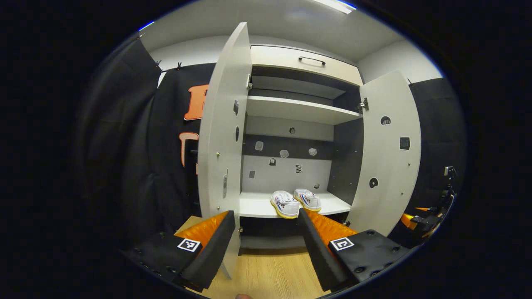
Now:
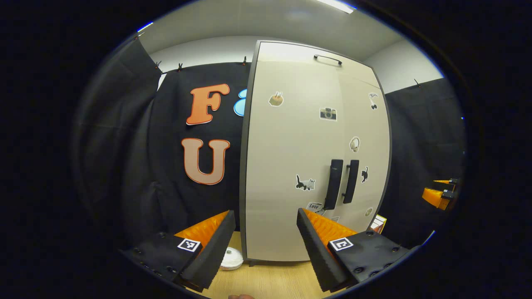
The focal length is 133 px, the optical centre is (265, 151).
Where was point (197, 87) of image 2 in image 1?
[195, 85]
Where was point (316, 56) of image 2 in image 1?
[300, 58]
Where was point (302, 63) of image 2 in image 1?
[287, 64]
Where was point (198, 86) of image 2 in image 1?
[195, 84]
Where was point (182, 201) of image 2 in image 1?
[178, 192]
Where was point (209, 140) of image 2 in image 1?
hidden
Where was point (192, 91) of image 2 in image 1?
[190, 89]
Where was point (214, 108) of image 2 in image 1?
hidden
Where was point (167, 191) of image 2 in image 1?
[164, 182]
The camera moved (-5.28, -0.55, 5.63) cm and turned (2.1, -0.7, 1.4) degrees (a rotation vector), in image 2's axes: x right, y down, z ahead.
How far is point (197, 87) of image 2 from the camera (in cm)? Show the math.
In image 1: (195, 85)
Lens distortion: too large to triangulate
Depth by eye ≈ 81.9 cm
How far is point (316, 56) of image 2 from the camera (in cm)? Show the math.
In image 1: (300, 58)
Lens distortion: too large to triangulate
Depth by eye ≈ 37.5 cm
